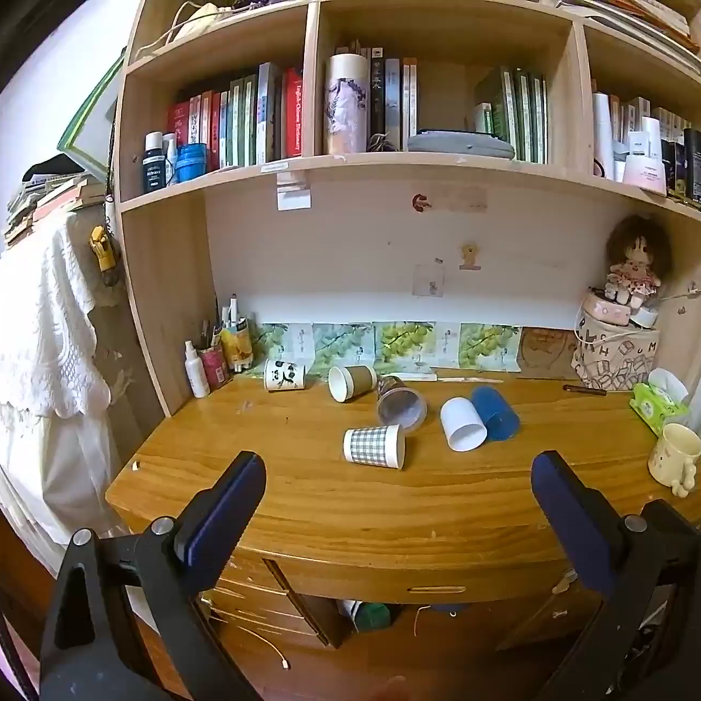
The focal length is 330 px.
Prompt: If a divider is placed between the cream mug and the white cup at pixel (464, 429), on which side of it in the image does the white cup at pixel (464, 429) end up, left or right?
Response: left

Prompt: If this picture were rotated 180 degrees, would the white cup at pixel (464, 429) end up to the left or right of the cream mug?
Response: right

